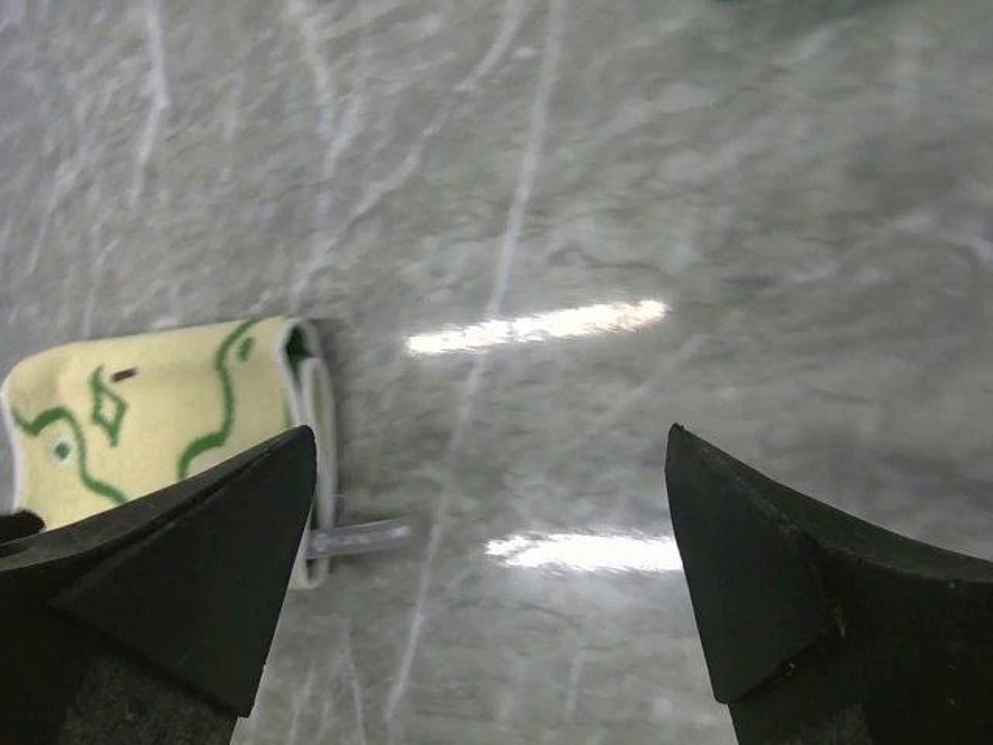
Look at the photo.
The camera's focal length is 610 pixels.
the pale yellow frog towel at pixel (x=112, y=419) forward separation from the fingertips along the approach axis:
11.9 cm
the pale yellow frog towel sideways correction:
22.6 cm to the left
